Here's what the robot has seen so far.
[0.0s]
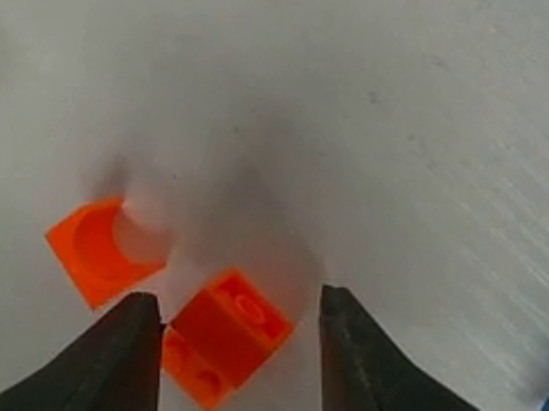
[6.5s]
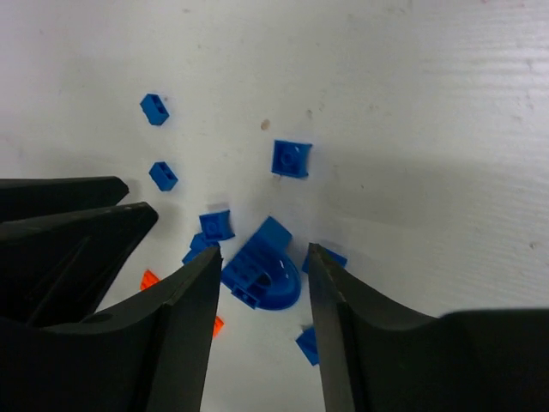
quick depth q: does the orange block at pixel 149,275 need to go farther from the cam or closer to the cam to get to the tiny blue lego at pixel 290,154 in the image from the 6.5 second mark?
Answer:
closer
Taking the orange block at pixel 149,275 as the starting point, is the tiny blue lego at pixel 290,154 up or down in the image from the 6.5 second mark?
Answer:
up
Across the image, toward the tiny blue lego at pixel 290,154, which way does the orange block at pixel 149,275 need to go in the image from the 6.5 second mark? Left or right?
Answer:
right
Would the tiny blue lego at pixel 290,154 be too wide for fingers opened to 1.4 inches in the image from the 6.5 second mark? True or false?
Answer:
False
